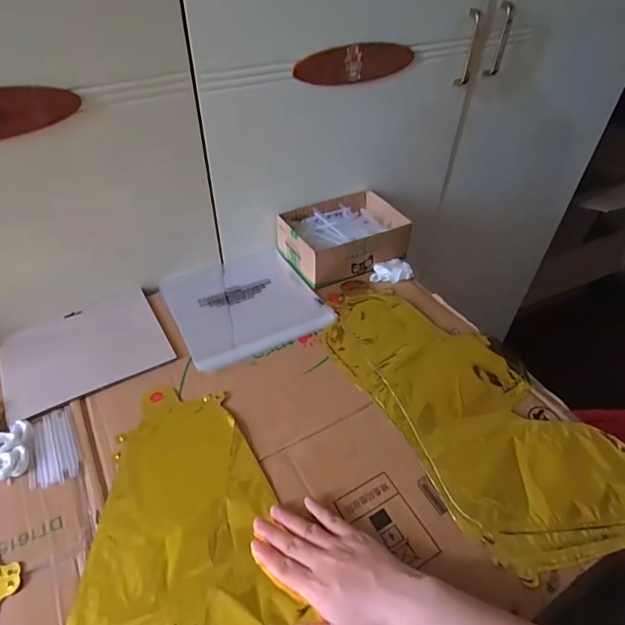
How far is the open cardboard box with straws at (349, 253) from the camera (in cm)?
73.3
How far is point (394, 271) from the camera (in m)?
0.690
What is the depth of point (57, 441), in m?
0.477
